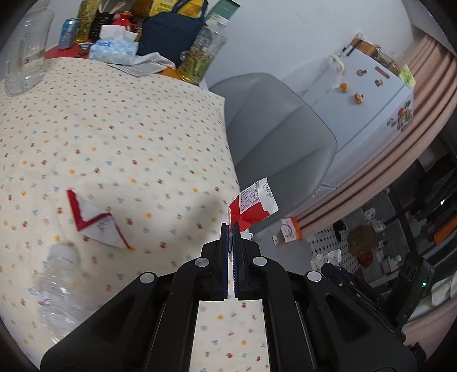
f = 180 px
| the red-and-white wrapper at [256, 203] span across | 4.3 cm |
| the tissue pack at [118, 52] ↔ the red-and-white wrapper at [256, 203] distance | 49.4 cm |
